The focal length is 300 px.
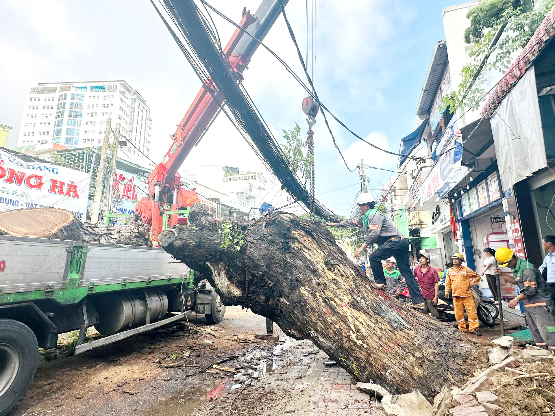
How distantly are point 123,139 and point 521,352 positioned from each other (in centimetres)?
1420

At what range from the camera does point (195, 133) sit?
22.9 ft

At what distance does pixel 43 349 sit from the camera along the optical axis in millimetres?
5324

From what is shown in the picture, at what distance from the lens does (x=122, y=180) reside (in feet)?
51.4

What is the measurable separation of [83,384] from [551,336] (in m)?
6.00

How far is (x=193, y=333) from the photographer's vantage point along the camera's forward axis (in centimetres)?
652

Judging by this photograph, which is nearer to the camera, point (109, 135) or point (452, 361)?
point (452, 361)

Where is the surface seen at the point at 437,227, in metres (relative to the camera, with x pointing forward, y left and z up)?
(13.12, -7.16, -0.87)

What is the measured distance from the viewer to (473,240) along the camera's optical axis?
30.4ft

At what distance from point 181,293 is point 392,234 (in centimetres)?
440

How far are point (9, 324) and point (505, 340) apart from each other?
505 centimetres

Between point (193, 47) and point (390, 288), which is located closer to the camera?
point (193, 47)

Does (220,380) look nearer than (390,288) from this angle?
Yes

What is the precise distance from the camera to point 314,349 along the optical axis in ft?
17.3

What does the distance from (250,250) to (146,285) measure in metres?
2.52

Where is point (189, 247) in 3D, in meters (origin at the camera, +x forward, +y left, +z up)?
(3.88, 1.15, -0.52)

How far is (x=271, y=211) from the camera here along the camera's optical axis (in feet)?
13.9

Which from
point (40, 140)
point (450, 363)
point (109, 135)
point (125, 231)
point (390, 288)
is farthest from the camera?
point (40, 140)

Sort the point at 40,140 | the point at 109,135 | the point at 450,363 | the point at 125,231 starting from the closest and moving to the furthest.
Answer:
the point at 450,363 → the point at 125,231 → the point at 109,135 → the point at 40,140

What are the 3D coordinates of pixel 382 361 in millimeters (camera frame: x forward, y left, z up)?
(2998, -1075, -1563)

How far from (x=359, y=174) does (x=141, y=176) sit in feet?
41.6

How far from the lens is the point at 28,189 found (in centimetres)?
1025

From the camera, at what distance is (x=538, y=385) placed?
2317 mm
